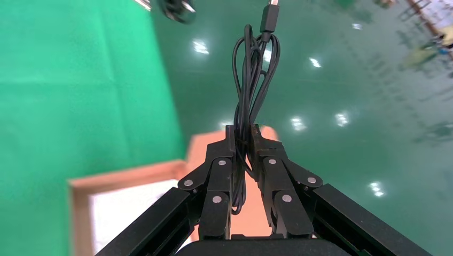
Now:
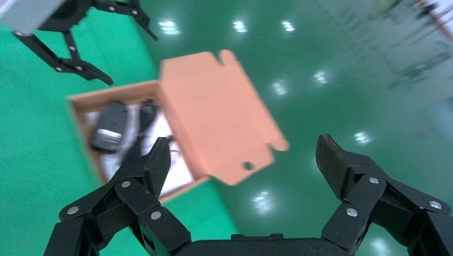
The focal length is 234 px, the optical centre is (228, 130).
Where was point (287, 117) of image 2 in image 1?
hidden
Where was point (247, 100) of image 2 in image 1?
hidden
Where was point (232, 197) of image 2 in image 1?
out of view
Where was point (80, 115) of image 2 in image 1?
[77, 199]
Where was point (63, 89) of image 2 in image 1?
[66, 158]
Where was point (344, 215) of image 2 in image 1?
on the gripper
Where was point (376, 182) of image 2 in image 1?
on the gripper
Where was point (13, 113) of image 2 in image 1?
out of view
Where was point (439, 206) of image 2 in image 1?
on the gripper
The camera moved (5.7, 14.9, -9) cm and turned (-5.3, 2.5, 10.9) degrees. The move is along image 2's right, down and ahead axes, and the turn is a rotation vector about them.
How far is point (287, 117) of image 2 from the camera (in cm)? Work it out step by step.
Match in image 1: hidden, so can't triangulate
Depth ~ 61.9 cm
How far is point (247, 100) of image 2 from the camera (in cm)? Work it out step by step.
Match in image 1: hidden, so can't triangulate
Depth ~ 58.9 cm
